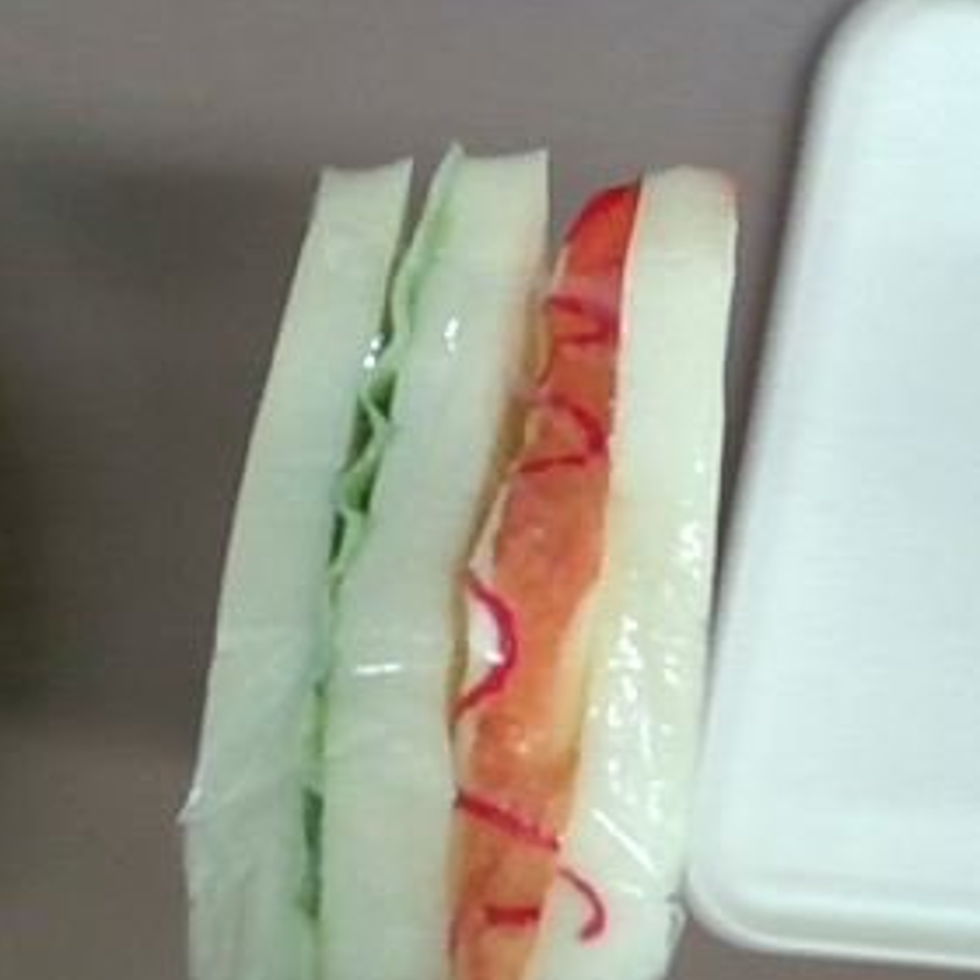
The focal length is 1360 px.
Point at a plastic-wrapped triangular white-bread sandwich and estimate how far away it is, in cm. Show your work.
Pixel: (435, 813)
Opposite edges: (207, 695), (694, 749)
Size in pixels = √((694 - 207)² + (749 - 695)²) = 490 px
Real size ≈ 4.6 cm
Distance from the camera = focal length × real size / size in pixels = 1360 × 4.6 / 490 = 12.8 cm
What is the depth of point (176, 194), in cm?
32.8
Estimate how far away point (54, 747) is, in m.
0.366
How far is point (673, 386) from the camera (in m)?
0.144
